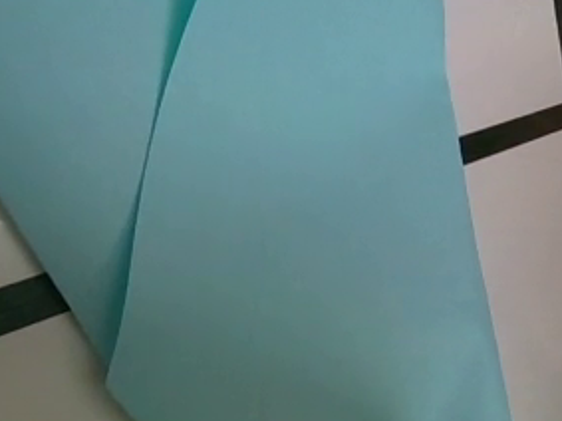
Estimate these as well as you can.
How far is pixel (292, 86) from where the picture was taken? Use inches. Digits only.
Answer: 3.5
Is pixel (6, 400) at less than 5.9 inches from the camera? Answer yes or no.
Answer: yes
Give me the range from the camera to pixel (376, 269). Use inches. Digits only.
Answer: 3.8
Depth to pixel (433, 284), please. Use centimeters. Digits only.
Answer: 10.2
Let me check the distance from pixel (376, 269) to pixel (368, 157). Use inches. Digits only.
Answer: 0.5
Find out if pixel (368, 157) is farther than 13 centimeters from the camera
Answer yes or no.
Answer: no
